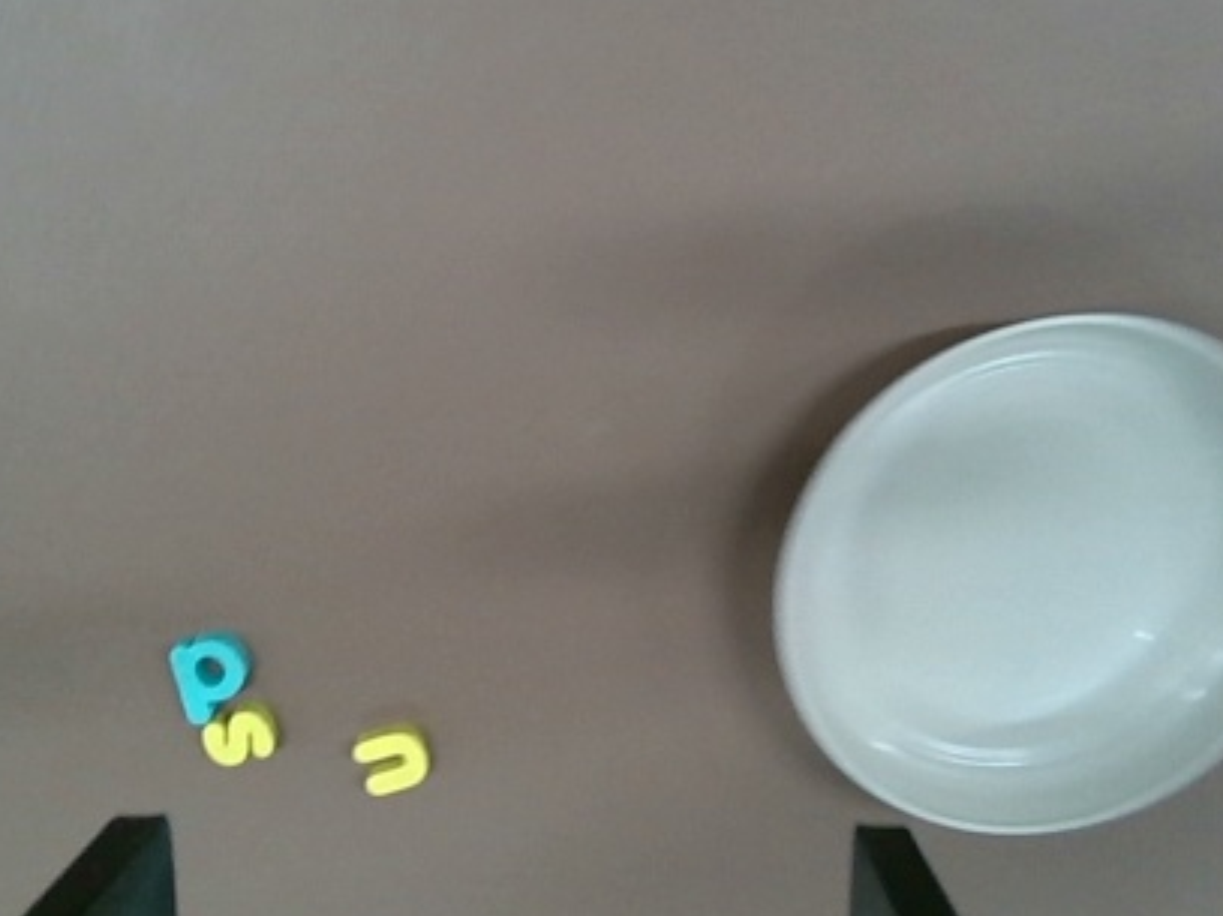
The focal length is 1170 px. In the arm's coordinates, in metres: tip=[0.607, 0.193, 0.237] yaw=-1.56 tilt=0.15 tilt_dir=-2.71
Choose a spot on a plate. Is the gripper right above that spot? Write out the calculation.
Plate: pixel (1056, 560)
Where the gripper would land: (517, 426)
Error right in the picture ≈ 0.197 m
Error up in the picture ≈ -0.056 m
Picture right, in the arm's axes = (cos(yaw), sin(yaw)) = (cos(-1.56), sin(-1.56)) = (0.011, -1.000)
Picture up, in the arm's axes = (-sin(yaw), cos(yaw)) = (1.000, 0.011)
Move = error right × picture right + error up × picture up = 0.197 × (0.011, -1.000) + (-0.056) × (1.000, 0.011) = (-0.054, -0.198) m
New position = tip + move = (0.607, 0.193) + (-0.054, -0.198) = (0.553, -0.005) m
Distance to move = √((-0.054)² + (-0.198)²) = 0.205 m
Lined up (within 0.02 m)? 0.205 ≥ 0.02, so no
